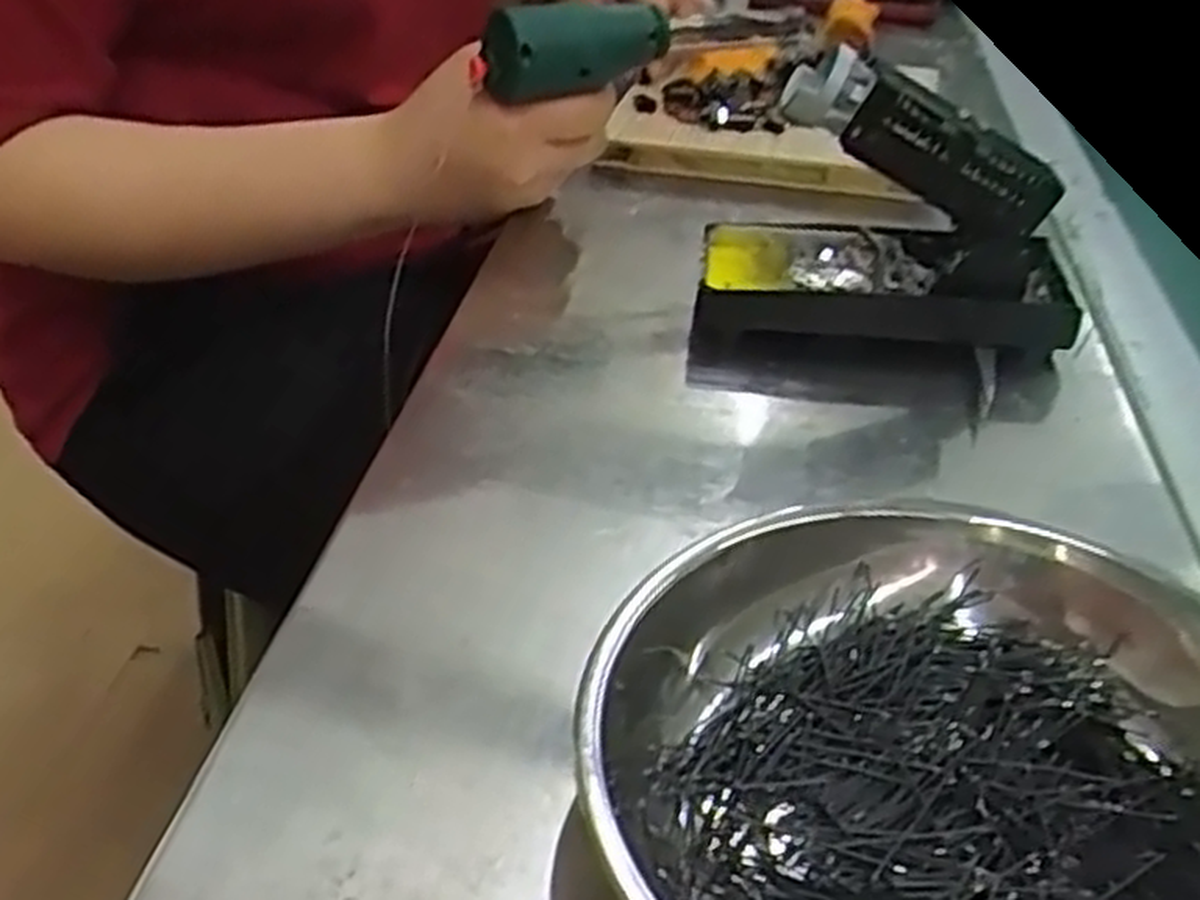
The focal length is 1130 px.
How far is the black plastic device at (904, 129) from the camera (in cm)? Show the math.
Edge pixels: (800, 66), (1041, 222)
Real span ≈ 12.9 cm
Span in pixels = √((1041 − 800)² + (222 − 66)²) = 287 px
Distance from the camera = focal length × real span ÷ span in pixels = 1130 × 12.9 ÷ 287 = 50.8 cm
